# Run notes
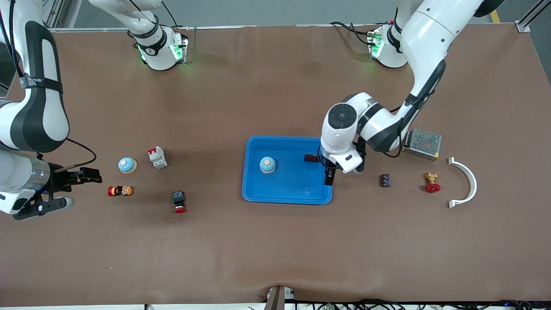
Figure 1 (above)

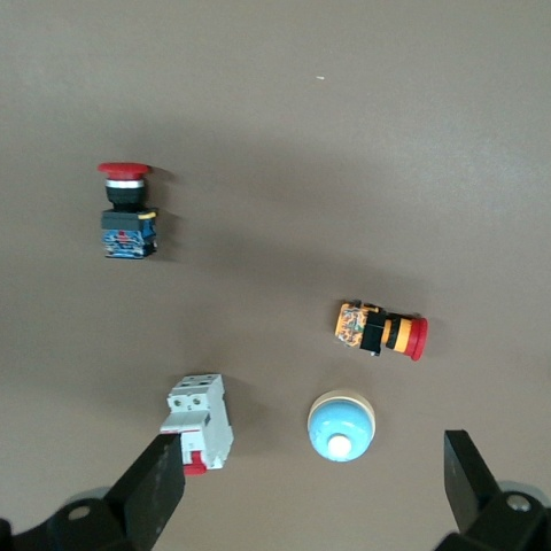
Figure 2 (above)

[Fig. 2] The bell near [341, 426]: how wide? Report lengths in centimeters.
Around 6.2 centimeters across.
